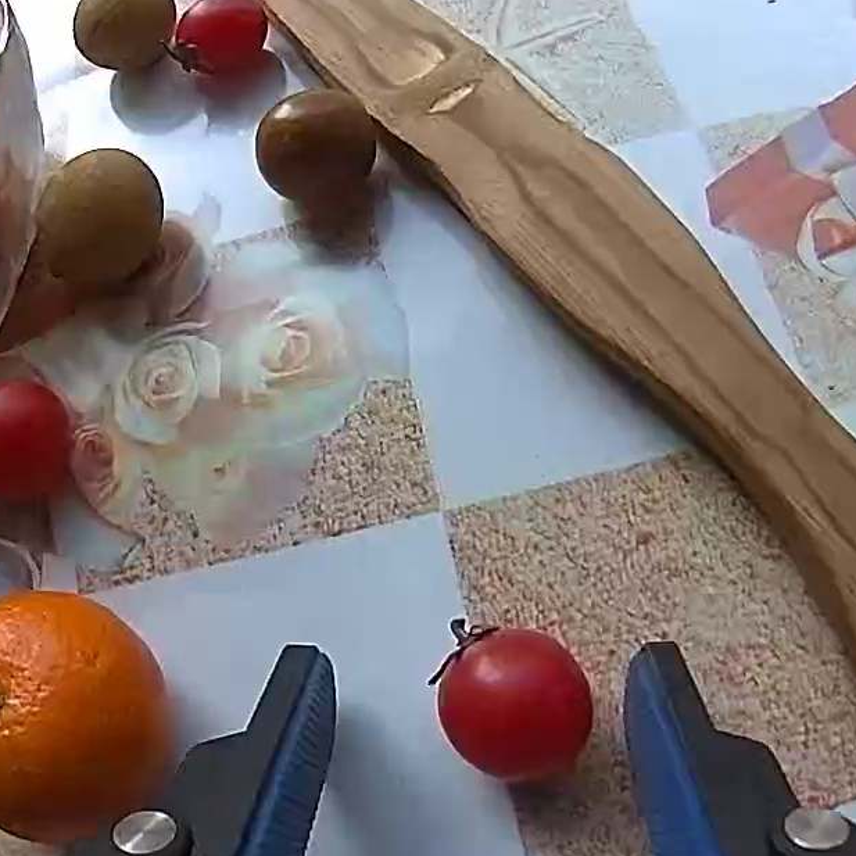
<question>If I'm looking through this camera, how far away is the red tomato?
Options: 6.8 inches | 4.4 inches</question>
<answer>4.4 inches</answer>
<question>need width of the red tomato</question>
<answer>0.9 inches</answer>
